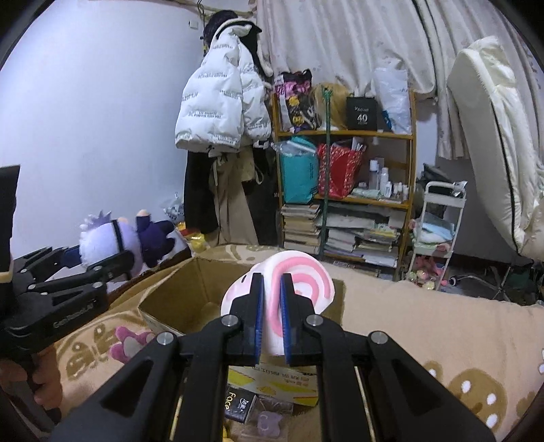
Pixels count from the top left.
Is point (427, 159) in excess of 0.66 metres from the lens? yes
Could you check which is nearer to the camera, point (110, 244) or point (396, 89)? point (110, 244)
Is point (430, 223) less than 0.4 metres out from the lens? no
